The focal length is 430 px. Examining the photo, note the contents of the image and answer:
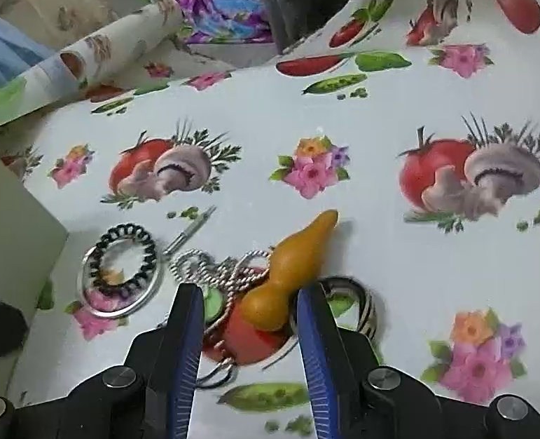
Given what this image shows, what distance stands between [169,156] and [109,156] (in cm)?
7.0

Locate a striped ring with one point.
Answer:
(358,301)

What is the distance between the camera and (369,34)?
1.719ft

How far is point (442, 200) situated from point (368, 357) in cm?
20.1

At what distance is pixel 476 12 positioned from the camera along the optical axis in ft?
1.118

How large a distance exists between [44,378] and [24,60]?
54.8cm

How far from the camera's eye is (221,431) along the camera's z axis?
0.713ft

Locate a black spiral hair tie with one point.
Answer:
[127, 259]

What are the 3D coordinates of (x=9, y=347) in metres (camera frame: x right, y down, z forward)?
(-0.088, 0.046, 0.124)

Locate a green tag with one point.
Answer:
(212, 302)

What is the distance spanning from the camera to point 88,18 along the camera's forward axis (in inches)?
30.79

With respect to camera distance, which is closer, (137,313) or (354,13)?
(137,313)

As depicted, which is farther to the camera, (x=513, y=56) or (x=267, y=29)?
(x=267, y=29)

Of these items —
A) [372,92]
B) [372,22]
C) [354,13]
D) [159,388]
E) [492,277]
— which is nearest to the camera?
[159,388]

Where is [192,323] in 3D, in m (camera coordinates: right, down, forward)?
(-0.019, 0.026, 0.104)

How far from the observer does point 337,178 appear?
29.8 cm

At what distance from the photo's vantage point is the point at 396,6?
19.32 inches

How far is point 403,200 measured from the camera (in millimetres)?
274

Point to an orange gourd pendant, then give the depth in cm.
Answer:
(295, 272), 24.1 cm

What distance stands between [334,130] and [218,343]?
177mm

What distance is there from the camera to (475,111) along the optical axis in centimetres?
29.1
